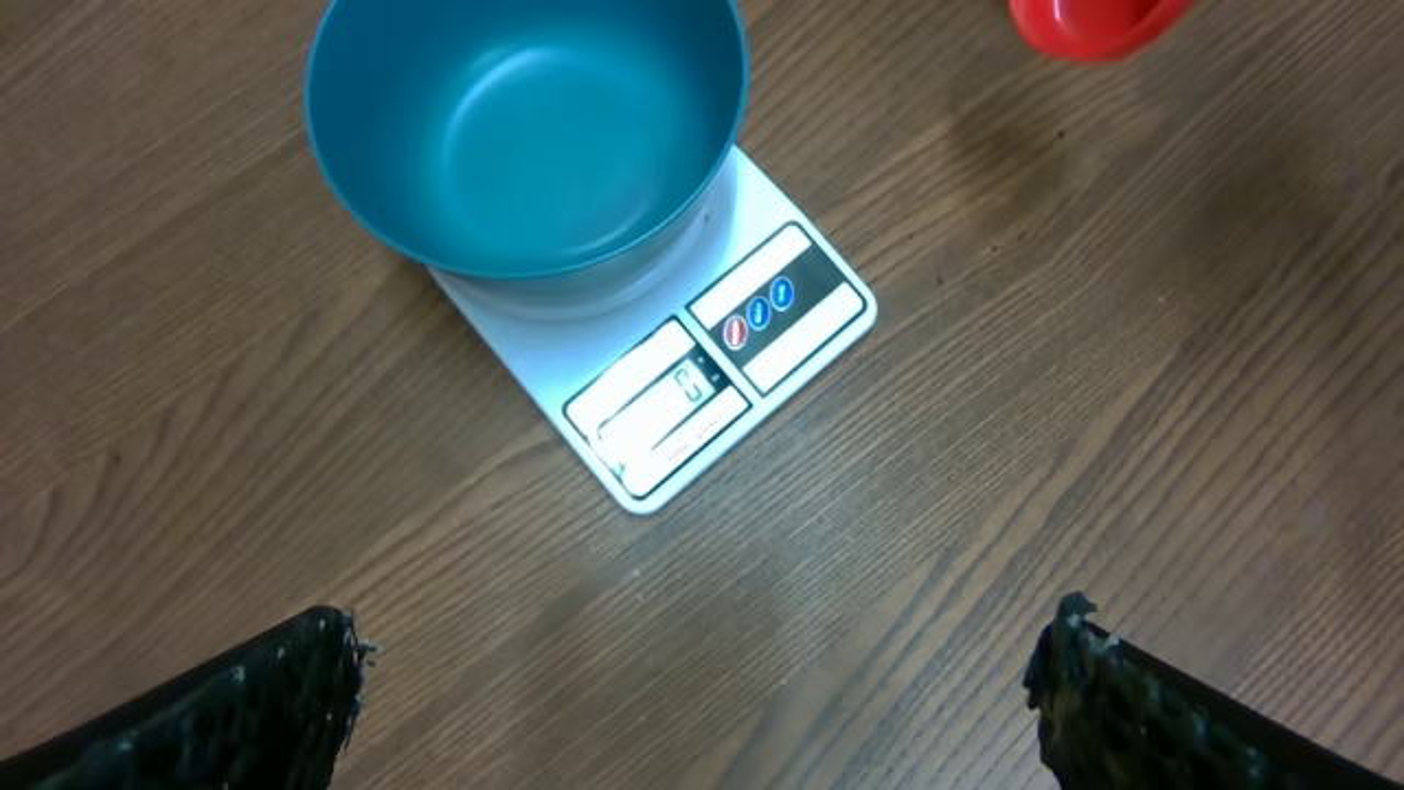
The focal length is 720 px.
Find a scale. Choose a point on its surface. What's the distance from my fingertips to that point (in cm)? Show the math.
Where the fingertips would meet: at (697, 648), depth ≈ 9.5 cm
Scale: at (661, 343), depth ≈ 32.8 cm
Forward = object depth − fingertip depth = 32.8 − 9.5 = 23.3 cm
Right of the fingertips ≈ -1.9 cm
Down from the fingertips ≈ -5.8 cm
Straight-line distance = √(forward² + right² + down²) = √(23.3² + (-1.9)² + (-5.8)²) = 24.1 cm
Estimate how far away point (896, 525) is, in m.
0.33
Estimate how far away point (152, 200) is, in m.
0.38
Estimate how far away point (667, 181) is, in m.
0.32
